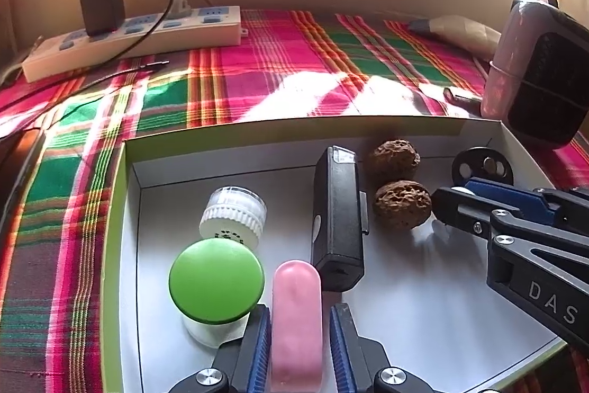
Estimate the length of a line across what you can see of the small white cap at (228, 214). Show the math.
Real span ≈ 2.5 cm
Opposite edges: (205, 209), (264, 222)
Span in pixels = √((264 − 205)² + (222 − 209)²) = 60 px
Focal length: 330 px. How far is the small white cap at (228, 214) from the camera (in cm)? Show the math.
Distance from the camera = focal length × real span / span in pixels = 330 × 2.5 / 60 = 13.8 cm
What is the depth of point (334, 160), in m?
0.151
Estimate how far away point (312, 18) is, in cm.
36.8
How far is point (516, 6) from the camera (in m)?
0.171
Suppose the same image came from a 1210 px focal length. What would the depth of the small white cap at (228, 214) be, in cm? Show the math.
Distance from the camera = focal length × real span / span in pixels = 1210 × 2.5 / 60 = 50.4 cm
